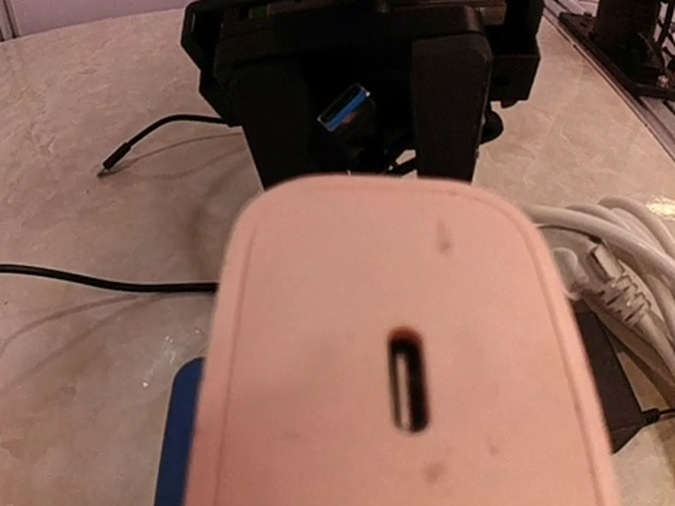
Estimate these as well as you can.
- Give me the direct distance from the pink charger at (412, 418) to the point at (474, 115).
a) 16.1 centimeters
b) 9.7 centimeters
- b
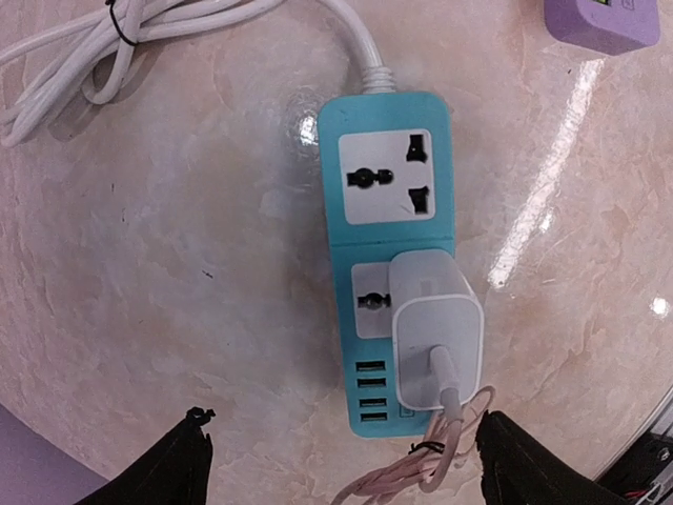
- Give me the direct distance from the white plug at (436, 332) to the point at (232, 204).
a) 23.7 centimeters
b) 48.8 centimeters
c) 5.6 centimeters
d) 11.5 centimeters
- d
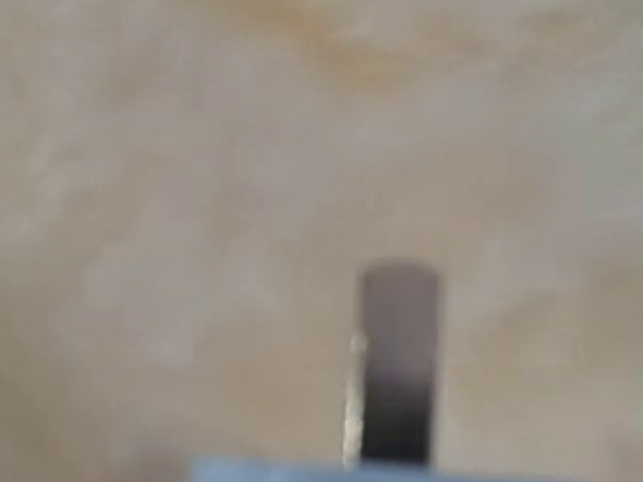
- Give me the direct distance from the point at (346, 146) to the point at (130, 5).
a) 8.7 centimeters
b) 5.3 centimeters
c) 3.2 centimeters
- b
